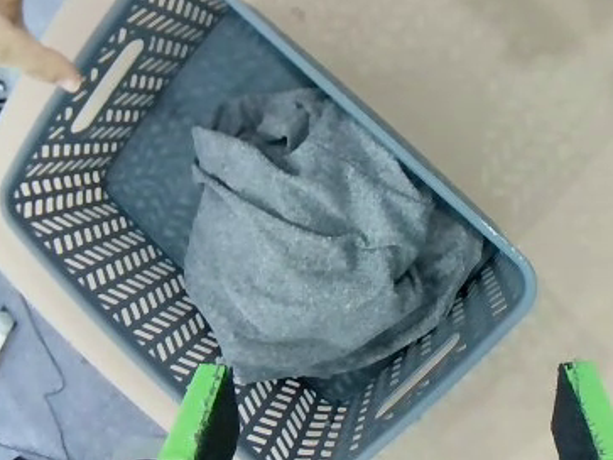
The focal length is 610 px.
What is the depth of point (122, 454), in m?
1.54
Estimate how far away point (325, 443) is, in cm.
42.0
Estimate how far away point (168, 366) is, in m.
0.38
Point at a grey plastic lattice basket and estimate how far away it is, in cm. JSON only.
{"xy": [97, 200], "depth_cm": 47.2}
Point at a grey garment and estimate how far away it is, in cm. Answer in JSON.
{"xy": [326, 261], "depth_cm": 39.0}
